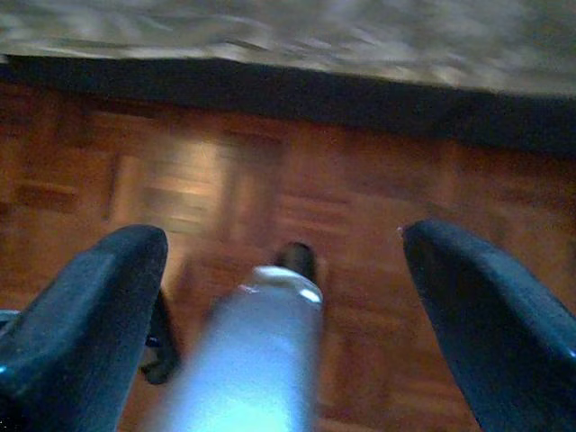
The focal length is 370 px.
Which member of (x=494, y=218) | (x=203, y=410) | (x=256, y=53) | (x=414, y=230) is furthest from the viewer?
(x=494, y=218)

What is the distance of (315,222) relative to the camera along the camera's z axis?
65.1 cm

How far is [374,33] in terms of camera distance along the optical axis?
0.359 meters

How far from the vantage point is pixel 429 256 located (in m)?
0.091

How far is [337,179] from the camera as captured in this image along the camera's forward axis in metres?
0.648

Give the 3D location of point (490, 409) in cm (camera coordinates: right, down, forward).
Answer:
(4.0, 3.9, 7.1)

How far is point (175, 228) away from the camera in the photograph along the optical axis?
671 mm

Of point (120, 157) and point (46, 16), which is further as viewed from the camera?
point (120, 157)

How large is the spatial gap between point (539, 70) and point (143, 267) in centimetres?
45.5

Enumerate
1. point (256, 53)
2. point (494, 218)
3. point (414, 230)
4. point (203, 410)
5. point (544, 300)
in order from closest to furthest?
point (544, 300), point (414, 230), point (203, 410), point (256, 53), point (494, 218)

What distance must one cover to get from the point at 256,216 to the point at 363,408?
39.7 centimetres

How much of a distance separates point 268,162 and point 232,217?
0.120m

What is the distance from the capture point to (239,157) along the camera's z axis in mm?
662

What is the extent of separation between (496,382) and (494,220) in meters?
0.651

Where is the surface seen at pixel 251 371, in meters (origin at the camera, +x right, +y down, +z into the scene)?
(-0.015, 0.067, 0.153)

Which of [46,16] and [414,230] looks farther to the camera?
[46,16]

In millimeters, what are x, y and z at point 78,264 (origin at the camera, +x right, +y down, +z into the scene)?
(-41, 10, 70)

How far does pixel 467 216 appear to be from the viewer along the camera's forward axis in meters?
0.636

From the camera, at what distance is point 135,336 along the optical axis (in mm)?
83

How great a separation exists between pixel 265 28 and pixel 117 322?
0.382 meters

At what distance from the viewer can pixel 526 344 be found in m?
0.060

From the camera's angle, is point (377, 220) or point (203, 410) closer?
point (203, 410)

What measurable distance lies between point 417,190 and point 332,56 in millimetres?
343
